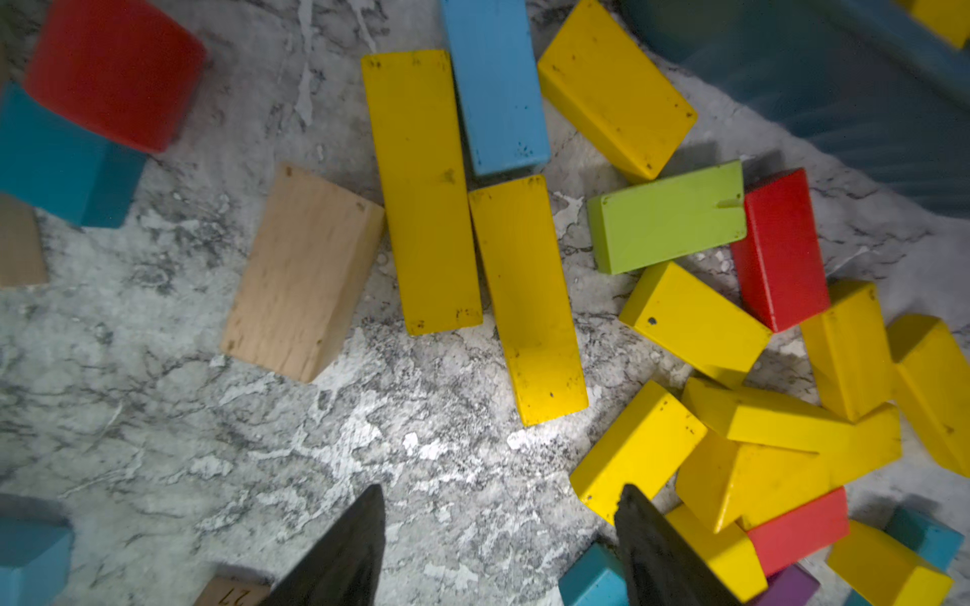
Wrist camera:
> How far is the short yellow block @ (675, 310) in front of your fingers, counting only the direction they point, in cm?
6 centimeters
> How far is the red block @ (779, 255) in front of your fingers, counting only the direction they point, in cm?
7 centimeters
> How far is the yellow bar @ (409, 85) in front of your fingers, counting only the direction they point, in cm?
7 centimeters
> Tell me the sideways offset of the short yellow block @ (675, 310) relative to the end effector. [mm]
73 millimeters to the right
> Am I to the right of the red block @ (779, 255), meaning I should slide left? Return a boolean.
False
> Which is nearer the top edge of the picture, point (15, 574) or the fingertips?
The fingertips
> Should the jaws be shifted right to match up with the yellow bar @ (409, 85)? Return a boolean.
False
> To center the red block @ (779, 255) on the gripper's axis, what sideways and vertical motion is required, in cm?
12 centimeters to the right, 4 centimeters up
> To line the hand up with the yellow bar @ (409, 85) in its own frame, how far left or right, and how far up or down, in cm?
3 centimeters to the left, 10 centimeters up
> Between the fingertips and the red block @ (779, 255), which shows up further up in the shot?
The red block @ (779, 255)
